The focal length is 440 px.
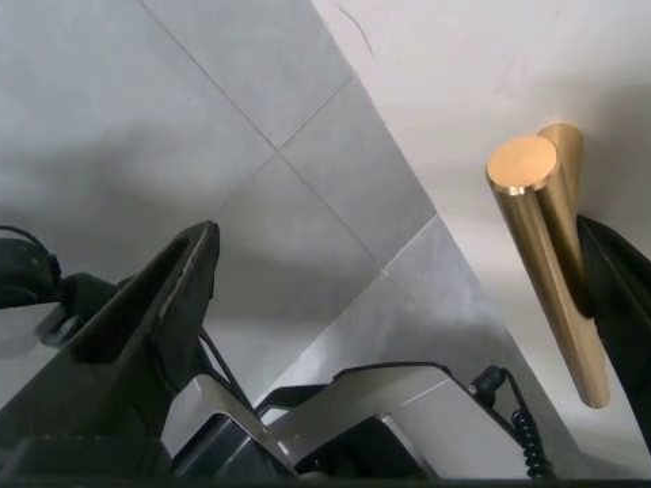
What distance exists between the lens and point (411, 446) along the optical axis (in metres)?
0.65

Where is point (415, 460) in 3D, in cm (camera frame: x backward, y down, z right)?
(-64.4, 32.1, 13.5)

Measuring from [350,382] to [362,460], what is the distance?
0.11 metres

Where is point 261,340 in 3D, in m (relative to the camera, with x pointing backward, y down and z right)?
(-1.008, 0.218, -0.141)

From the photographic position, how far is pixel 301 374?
3.544 ft

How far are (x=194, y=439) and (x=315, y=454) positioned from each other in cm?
28.5

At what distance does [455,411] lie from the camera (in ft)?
2.15

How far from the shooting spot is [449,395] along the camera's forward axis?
664 millimetres

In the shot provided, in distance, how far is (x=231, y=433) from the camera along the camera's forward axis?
400 mm

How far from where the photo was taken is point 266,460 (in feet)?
1.33

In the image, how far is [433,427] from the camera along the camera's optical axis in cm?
65.4

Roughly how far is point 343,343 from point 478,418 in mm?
425

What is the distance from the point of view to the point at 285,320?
0.98 metres

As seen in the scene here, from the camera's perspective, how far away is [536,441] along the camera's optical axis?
61.0cm

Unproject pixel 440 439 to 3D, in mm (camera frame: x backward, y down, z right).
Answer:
(-647, 293, 172)
